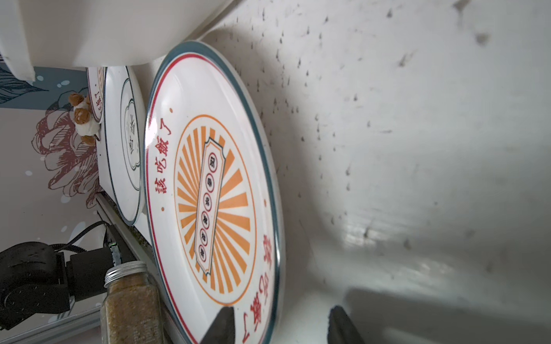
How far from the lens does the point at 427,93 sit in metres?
0.066

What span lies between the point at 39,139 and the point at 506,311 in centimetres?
77.9

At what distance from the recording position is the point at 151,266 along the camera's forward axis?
13.07 inches

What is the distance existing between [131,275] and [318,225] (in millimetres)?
267

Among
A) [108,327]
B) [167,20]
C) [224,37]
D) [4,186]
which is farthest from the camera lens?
[4,186]

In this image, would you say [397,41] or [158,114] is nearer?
[397,41]

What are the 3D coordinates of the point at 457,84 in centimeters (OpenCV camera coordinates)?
(4.3, -2.0, 6.1)

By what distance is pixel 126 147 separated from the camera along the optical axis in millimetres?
323

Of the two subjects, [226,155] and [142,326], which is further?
[142,326]

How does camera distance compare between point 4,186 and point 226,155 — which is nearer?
point 226,155

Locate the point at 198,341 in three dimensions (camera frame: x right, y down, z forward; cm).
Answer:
(-5.0, 10.3, 17.3)

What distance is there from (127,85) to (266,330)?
11.40 inches

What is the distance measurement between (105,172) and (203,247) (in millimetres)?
454

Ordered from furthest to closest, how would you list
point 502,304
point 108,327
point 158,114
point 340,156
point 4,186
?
point 4,186 > point 108,327 > point 158,114 > point 340,156 > point 502,304

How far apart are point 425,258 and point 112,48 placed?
0.530ft

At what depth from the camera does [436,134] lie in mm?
66

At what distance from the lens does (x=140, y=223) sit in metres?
0.330

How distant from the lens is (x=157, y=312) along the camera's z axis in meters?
0.278

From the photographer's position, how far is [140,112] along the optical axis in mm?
235

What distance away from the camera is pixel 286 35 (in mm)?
103

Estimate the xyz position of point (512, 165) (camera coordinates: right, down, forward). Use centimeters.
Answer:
(5.1, -0.1, 5.6)

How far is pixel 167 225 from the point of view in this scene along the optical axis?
0.220 m

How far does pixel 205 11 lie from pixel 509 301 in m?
0.138
